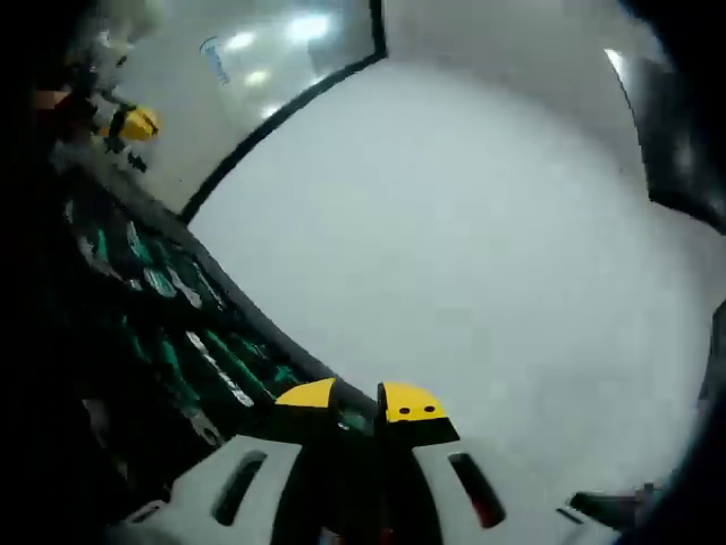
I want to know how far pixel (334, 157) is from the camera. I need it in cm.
82.9
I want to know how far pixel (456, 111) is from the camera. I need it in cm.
83.3
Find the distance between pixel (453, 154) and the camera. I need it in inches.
29.6
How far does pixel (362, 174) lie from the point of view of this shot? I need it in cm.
78.0
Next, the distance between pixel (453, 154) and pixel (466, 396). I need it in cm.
78.6
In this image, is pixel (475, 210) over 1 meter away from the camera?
no
